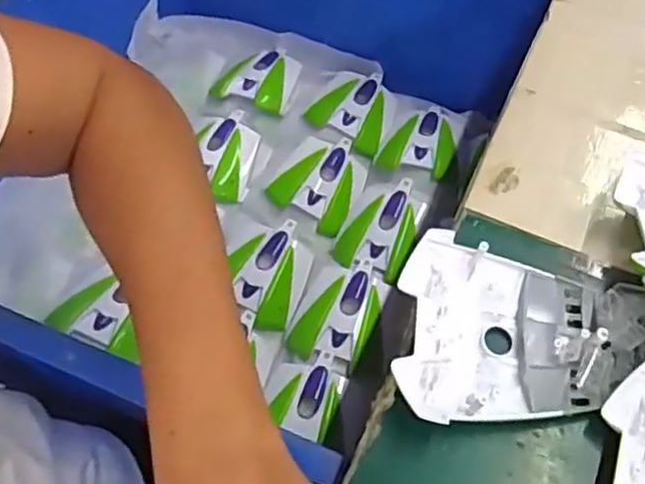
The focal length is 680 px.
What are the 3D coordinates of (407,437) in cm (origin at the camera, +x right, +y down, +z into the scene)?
(4.5, 9.8, 36.1)

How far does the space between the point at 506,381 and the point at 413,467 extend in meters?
0.07

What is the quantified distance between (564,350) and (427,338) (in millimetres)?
75

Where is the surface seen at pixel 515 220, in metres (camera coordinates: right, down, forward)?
(0.120, -0.014, 0.415)

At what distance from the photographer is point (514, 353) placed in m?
0.37

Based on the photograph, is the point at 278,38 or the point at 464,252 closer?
the point at 464,252

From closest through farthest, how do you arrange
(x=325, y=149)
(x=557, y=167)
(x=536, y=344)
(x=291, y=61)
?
1. (x=536, y=344)
2. (x=557, y=167)
3. (x=325, y=149)
4. (x=291, y=61)

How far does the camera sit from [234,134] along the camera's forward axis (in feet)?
2.49

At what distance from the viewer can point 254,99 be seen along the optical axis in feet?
2.53

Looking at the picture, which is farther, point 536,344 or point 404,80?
point 404,80

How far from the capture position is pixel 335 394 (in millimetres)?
610

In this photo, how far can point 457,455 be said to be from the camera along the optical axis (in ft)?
1.16

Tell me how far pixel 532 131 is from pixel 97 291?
0.43 m

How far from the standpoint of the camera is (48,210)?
0.72 m

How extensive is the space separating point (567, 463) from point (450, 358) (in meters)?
0.08

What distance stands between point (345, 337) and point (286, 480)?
0.35 metres

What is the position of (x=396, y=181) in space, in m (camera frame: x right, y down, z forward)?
(0.081, -0.066, 0.730)

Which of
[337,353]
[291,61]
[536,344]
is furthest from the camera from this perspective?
[291,61]

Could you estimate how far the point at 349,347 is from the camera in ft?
2.10

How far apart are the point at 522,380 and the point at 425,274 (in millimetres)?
75

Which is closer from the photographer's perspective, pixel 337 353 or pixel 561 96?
pixel 561 96

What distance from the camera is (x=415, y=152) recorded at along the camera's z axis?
73.2 centimetres

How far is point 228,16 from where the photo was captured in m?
0.81
